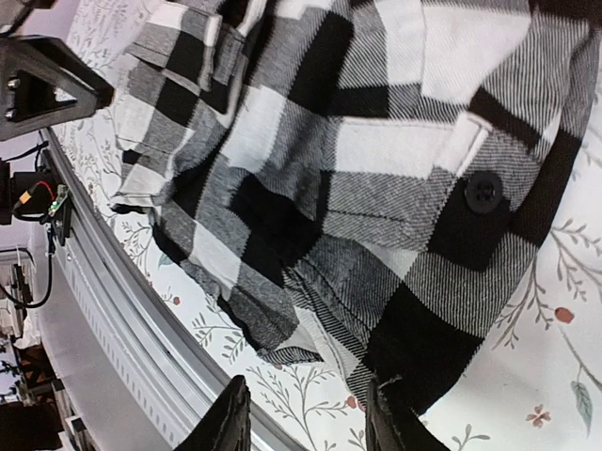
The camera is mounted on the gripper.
Aligning the claw with the cloth at (302, 171) in the gripper frame takes 0.001 meters to the left and 0.053 meters up.
The axial distance from the jaws to the cloth at (302, 171) is 0.058 meters.
